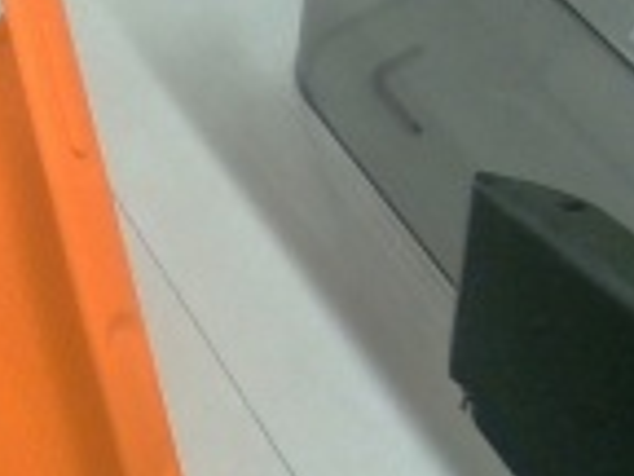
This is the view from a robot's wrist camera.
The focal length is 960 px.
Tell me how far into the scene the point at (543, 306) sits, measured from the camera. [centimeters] 8.9 centimetres
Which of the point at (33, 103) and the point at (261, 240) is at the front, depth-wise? the point at (33, 103)
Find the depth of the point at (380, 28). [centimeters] 20.4 centimetres
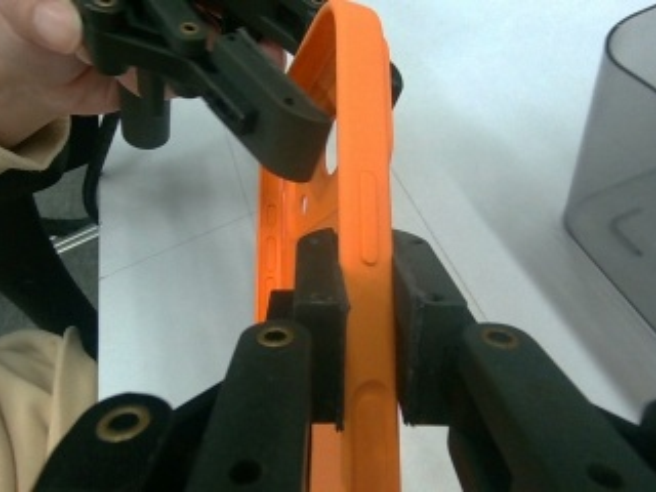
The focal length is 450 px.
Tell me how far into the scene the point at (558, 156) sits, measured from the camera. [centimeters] 25.3 centimetres
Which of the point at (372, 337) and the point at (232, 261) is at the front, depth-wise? the point at (372, 337)
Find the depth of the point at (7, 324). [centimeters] 115.0 centimetres
